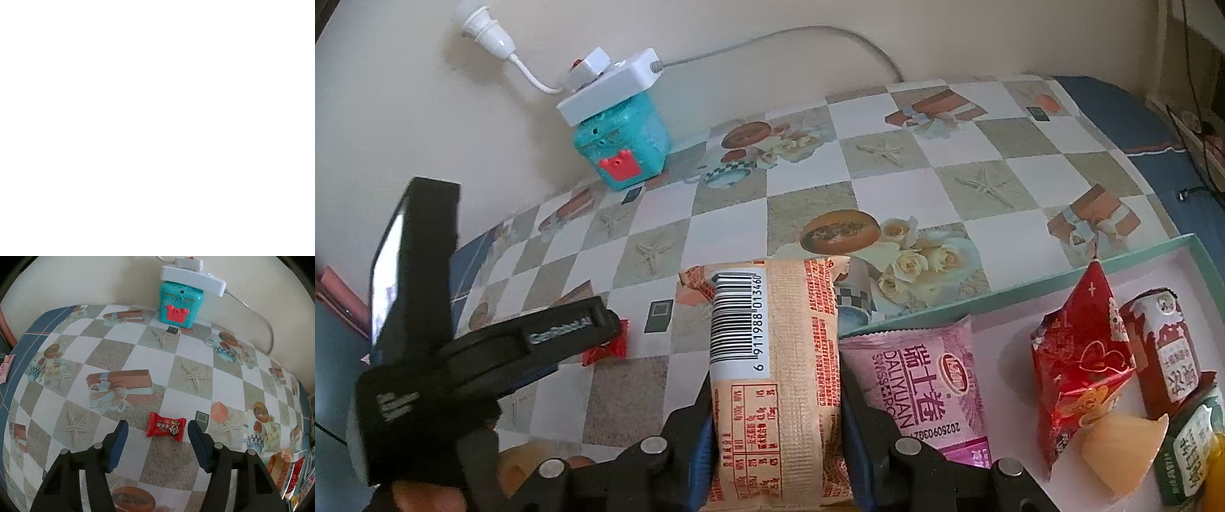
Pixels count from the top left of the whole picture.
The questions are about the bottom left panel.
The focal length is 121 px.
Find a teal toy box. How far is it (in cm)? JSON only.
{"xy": [180, 308], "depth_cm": 17.6}
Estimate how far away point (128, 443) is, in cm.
12.5
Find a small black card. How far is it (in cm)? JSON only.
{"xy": [173, 330], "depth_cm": 21.0}
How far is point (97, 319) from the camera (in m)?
0.214
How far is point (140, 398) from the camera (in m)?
0.148
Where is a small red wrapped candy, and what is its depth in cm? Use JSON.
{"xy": [166, 427], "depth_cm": 12.2}
